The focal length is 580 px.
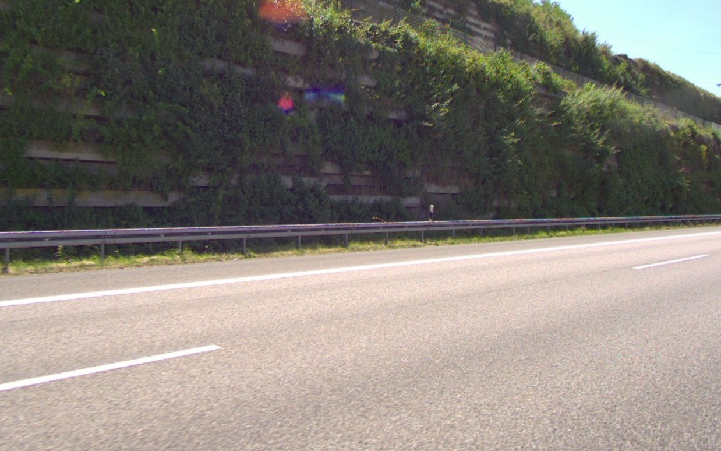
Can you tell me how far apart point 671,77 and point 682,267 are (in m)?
67.2

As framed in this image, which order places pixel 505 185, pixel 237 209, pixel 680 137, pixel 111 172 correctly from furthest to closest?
pixel 680 137 → pixel 505 185 → pixel 237 209 → pixel 111 172

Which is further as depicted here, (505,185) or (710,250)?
(505,185)

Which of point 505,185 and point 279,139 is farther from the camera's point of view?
point 505,185

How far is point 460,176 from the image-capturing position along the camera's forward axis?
1120 inches

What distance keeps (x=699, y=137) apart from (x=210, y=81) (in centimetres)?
5428

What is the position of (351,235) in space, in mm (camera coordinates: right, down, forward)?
(-362, 320, 20741)

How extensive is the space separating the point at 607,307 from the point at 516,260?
21.5ft

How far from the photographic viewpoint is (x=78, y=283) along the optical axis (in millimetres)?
9441

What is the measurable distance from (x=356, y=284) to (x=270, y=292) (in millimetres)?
1784

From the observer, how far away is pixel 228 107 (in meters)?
18.4

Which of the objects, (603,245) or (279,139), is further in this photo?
(603,245)

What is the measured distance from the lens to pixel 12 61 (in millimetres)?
13514

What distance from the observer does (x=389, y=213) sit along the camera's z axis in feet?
78.3

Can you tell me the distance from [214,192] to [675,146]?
47.0 metres

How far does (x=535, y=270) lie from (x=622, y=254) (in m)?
5.75

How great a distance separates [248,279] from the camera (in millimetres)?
10488

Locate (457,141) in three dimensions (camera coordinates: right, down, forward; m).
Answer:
(4.52, -3.83, 28.11)

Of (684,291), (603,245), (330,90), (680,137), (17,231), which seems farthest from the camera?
(680,137)

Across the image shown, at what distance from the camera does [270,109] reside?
19.5m

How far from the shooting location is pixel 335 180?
76.3ft

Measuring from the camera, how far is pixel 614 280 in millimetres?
11650

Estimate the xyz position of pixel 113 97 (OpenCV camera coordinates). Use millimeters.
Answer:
(-6992, -3507, 15572)
